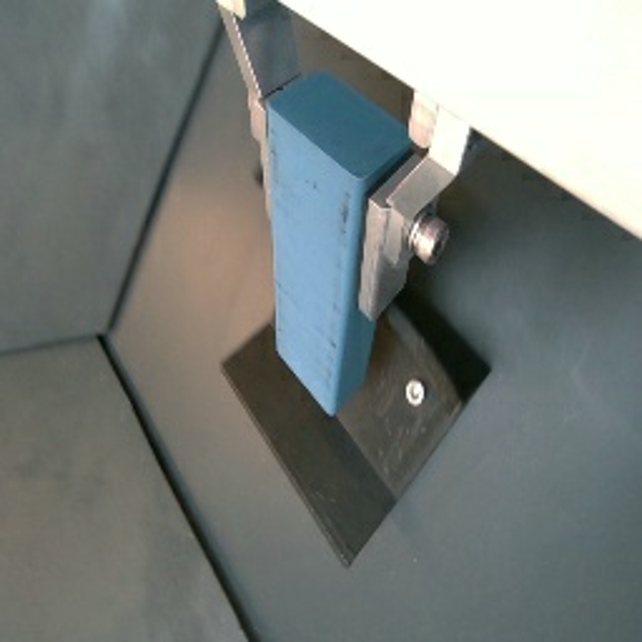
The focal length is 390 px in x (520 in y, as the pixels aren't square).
Give me the range from the camera to the surface at (480, 374). Use mm. Reply in plain English.
I'd say 191 mm.
Based on this photo, what's the distance between the surface at (186, 502) and the bar near (322, 252) in mm? Reply in plain English.
roughly 259 mm
What distance separates the bar near (322, 252) from the camera in mm? Reply in plain English.
Roughly 139 mm.
Between the surface at (480, 342) and the surface at (186, 502), how much farther out is the latter in mm? Reply in plain English.
The surface at (186, 502) is 125 mm farther back.
How far into the scene is the surface at (593, 216), counting from the camera in mm? Reply in plain English.
About 178 mm from the camera.
